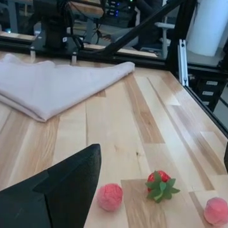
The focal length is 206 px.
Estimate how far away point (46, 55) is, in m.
0.57
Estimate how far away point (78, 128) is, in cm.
34.3
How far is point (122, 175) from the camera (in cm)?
27.9
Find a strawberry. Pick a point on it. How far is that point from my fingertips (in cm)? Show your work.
Where the fingertips would meet: at (161, 151), depth ≈ 11.0 cm
Strawberry: at (159, 185), depth ≈ 24.5 cm
Forward = object depth - fingertip depth = 24.5 - 11.0 = 13.5 cm
Right of the fingertips ≈ 1.0 cm
Down from the fingertips ≈ 6.5 cm
Distance = √(forward² + right² + down²) = √(13.5² + 1.0² + 6.5²) = 15.0 cm
